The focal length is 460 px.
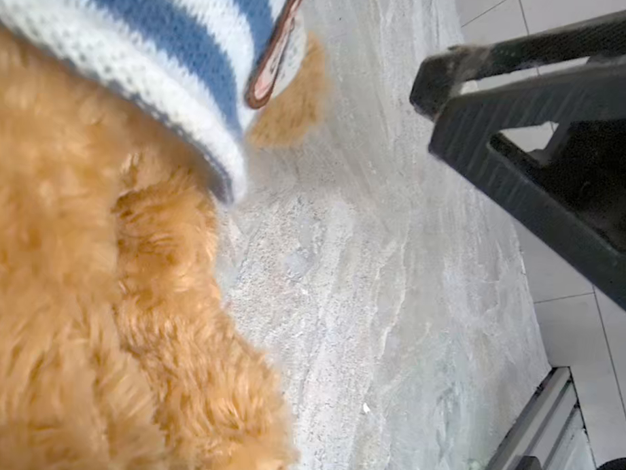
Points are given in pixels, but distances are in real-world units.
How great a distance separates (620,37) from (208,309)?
0.551 ft

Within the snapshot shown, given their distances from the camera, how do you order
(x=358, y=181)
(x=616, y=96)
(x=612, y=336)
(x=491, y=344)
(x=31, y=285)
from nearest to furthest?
(x=31, y=285) < (x=616, y=96) < (x=358, y=181) < (x=491, y=344) < (x=612, y=336)

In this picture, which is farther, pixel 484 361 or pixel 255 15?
pixel 484 361

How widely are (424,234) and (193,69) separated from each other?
12.90 inches

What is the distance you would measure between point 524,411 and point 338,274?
0.33 meters

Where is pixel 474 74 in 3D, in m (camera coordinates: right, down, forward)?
(0.054, -0.052, 0.201)

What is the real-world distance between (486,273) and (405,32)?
22.5 cm

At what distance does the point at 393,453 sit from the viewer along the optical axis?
300mm

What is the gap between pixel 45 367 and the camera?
0.08 meters

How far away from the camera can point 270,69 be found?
150 millimetres

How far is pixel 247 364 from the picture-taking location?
129mm

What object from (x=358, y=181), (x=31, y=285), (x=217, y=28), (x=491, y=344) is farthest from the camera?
(x=491, y=344)

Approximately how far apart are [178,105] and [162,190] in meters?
0.02

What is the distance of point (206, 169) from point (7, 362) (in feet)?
0.23

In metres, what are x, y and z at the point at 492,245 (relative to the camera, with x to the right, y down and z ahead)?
(0.173, 0.016, 0.543)

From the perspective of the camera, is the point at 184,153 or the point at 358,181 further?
the point at 358,181

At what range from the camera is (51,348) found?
0.274 ft

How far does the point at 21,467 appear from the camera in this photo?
0.245ft

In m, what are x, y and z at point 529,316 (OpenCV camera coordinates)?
(0.228, 0.092, 0.588)

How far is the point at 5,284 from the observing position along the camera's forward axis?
81 millimetres

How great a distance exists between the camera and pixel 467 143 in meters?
0.16

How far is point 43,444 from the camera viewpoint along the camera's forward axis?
78 mm

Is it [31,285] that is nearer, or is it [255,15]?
[31,285]
